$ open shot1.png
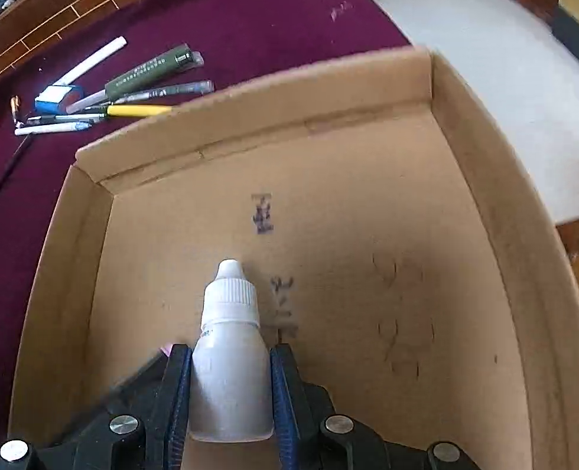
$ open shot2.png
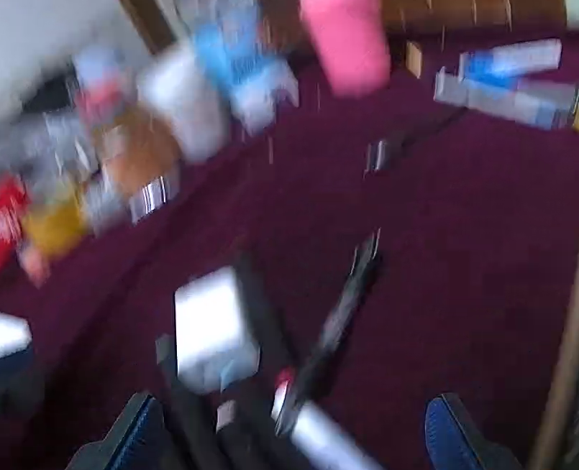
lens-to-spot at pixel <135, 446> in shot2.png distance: 8.5 centimetres.
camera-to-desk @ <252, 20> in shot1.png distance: 28.7 centimetres.
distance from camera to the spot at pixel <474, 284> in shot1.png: 12.5 centimetres.
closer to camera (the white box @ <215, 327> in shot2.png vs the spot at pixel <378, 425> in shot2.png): The spot at pixel <378, 425> in shot2.png.
